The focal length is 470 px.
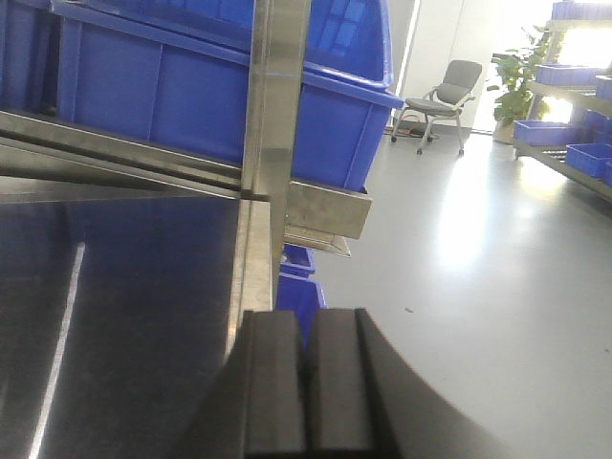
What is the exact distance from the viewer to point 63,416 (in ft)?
0.855

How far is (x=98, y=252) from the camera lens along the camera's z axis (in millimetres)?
429

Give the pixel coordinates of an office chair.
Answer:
[449, 91]

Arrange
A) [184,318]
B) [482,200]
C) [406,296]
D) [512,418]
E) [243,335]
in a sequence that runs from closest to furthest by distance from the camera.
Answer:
1. [243,335]
2. [184,318]
3. [512,418]
4. [406,296]
5. [482,200]

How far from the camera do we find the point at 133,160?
0.622 meters

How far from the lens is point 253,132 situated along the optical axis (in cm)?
58.2

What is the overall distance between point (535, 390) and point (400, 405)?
1569 mm

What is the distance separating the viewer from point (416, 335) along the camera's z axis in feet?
5.205

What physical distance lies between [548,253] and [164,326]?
2.340 m

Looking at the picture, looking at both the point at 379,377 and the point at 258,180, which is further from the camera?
the point at 258,180

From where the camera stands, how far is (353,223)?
0.674 metres

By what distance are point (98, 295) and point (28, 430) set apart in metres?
0.131

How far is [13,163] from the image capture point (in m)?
0.582

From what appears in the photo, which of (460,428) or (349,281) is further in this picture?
(349,281)

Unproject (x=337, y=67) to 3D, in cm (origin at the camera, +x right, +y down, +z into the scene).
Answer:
(5.8, -28.3, 91.1)

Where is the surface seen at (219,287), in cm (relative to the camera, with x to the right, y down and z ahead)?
(-7.3, 6.1, 39.9)

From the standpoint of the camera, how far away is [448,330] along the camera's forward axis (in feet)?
5.359

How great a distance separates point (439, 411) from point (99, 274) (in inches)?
14.63
